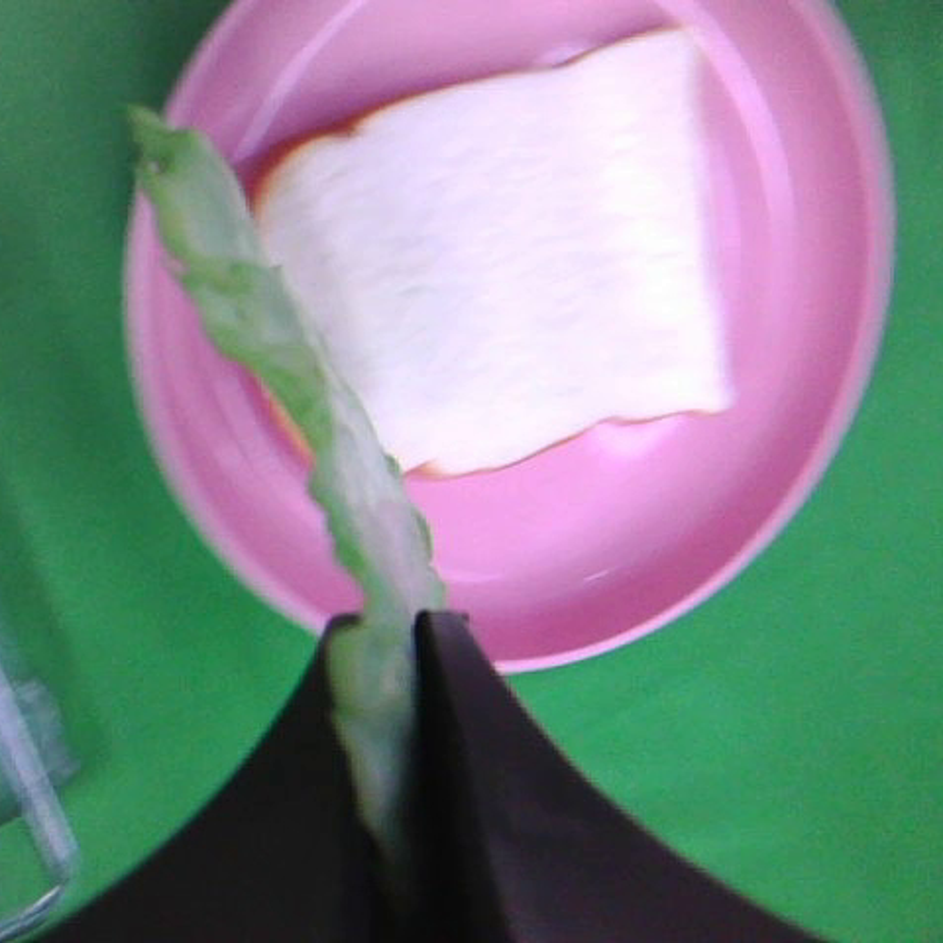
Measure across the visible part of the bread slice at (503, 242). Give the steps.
Real size: about 10.4 cm
Endpoints: (464, 86), (554, 442)
Apparent size = sqrt((554 - 464)^2 + (442 - 86)^2) = 367 px
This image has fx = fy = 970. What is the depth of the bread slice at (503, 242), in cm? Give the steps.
Depth = focal length * real size / apparent size = 970 * 10.4 / 367 = 27.5 cm
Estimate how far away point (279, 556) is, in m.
0.282
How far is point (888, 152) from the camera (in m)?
0.334
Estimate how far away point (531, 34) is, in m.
0.284
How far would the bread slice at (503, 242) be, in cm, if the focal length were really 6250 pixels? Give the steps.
Depth = focal length * real size / apparent size = 6250 * 10.4 / 367 = 177.1 cm
